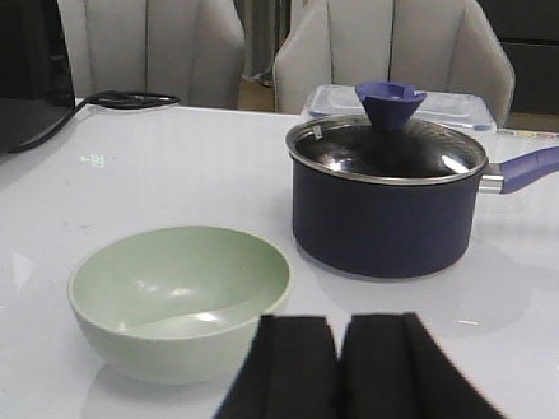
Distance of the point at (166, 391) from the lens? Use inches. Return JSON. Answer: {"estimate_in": 15.3}
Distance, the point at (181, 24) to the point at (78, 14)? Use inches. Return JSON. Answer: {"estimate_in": 8.6}
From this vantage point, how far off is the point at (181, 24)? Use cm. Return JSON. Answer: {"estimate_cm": 141.6}
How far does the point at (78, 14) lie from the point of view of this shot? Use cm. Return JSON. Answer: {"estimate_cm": 139.5}
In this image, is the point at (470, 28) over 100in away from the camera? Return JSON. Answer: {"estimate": false}
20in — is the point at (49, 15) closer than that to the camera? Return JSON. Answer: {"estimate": false}
